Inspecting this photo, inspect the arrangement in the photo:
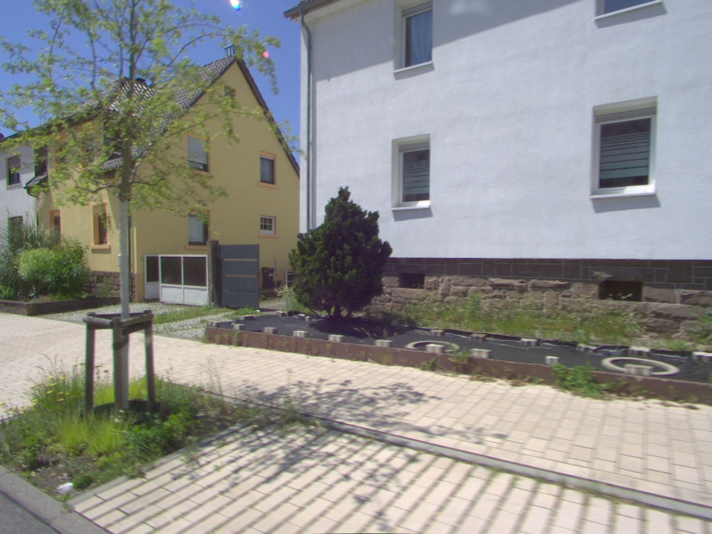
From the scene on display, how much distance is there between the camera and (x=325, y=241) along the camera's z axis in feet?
25.1

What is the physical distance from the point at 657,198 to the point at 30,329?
1312cm

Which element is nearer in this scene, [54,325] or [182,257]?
[54,325]

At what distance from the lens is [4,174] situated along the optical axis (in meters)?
22.1

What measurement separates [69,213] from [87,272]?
487cm

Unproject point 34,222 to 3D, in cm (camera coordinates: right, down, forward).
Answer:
(-1466, -195, 2028)

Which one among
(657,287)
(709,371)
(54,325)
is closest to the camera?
(709,371)

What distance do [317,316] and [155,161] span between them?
4429 millimetres

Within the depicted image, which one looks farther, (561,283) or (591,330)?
(561,283)

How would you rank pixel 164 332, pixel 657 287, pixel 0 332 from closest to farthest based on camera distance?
pixel 657 287 → pixel 164 332 → pixel 0 332

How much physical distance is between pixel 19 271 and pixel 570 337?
1770cm

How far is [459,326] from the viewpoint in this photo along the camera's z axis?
7.66 metres

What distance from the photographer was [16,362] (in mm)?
7037

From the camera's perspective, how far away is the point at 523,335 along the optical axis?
22.8 ft

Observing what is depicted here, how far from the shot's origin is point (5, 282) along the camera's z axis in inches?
607

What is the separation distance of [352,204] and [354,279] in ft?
4.96

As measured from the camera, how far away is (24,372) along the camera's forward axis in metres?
6.37

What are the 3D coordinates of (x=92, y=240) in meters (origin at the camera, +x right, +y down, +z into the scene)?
(-10.22, -0.99, 17.19)

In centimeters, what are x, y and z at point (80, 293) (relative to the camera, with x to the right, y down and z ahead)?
(-915, 87, 1471)

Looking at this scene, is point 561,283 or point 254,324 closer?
point 561,283

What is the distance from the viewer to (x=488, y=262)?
8193 millimetres

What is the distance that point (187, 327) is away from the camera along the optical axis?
1026cm

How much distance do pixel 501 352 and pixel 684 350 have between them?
93.0 inches
